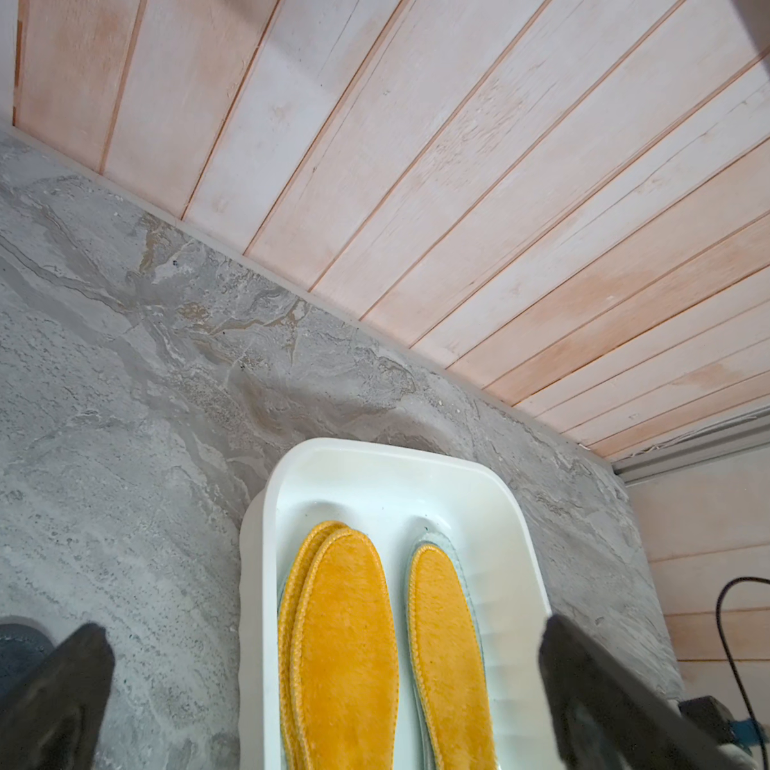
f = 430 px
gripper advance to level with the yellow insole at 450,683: 129 mm
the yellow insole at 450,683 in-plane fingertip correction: 90 mm to the right, 228 mm down
